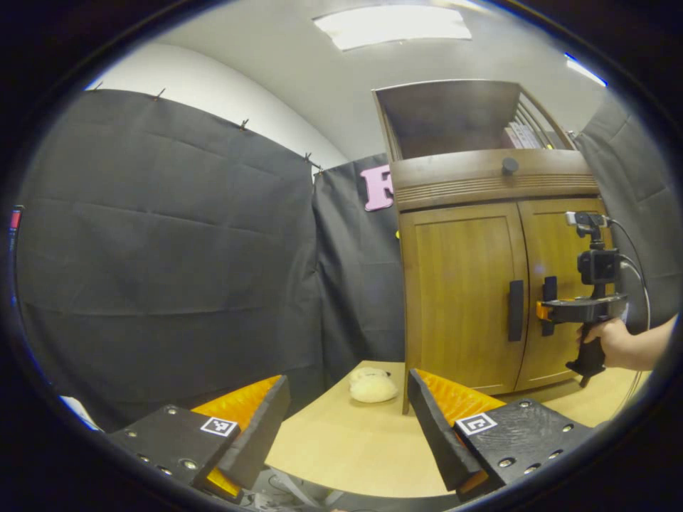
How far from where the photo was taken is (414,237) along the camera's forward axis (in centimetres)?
49.3

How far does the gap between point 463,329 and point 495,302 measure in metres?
0.10

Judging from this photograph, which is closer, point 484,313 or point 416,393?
point 416,393

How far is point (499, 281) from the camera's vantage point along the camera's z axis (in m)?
0.39

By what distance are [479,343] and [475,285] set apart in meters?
0.15

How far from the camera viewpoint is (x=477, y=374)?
0.38 meters

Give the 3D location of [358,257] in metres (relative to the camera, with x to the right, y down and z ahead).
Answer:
(0.092, 0.006, 1.195)

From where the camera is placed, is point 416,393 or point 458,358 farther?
point 458,358

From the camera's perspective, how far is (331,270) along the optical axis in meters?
1.24

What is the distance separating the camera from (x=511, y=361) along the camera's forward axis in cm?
34.3

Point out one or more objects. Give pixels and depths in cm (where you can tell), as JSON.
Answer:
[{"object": "cream plush toy", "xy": [373, 387]}, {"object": "round knob", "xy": [510, 165], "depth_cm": 37.4}, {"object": "light wooden floor", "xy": [349, 455]}]

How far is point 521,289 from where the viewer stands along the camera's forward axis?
350mm

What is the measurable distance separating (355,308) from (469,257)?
2.720ft

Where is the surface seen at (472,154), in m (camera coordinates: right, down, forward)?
(0.314, -0.279, 0.433)

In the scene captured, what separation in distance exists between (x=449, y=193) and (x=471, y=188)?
0.177 feet

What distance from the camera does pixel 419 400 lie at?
93 millimetres

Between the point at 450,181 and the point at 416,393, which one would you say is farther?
the point at 450,181

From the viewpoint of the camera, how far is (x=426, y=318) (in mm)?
460
